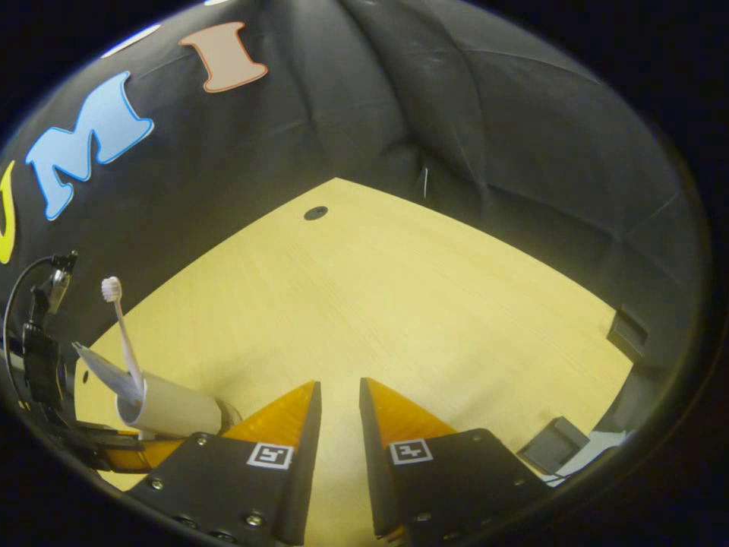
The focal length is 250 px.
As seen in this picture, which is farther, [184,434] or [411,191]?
[411,191]

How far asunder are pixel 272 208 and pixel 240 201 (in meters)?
0.094

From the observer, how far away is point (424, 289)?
0.299 m

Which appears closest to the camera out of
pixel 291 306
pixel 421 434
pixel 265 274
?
pixel 421 434

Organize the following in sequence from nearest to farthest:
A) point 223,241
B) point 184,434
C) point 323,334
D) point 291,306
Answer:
point 184,434, point 323,334, point 291,306, point 223,241

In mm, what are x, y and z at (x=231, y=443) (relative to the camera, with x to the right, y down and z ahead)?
(-46, 70, 61)

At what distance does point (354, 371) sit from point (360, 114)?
640 millimetres

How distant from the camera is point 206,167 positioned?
43.4 centimetres

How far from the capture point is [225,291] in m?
0.395

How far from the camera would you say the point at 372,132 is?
563 mm

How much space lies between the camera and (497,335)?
0.227 metres

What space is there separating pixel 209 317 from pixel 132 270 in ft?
1.108

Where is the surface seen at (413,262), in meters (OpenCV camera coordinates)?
(0.067, -0.018, 0.339)

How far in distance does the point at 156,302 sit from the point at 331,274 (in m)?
0.456

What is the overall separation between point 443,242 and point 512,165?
0.836ft

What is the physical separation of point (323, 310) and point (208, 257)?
399 mm

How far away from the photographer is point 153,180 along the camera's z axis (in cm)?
35.8

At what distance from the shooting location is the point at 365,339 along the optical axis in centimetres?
26.5

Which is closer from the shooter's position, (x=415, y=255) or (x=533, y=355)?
(x=533, y=355)

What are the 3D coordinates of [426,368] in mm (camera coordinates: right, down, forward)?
(63, 102, 223)

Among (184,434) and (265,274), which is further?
(265,274)

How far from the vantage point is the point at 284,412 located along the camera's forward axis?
0.097 m

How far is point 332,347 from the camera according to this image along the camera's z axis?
0.870 feet
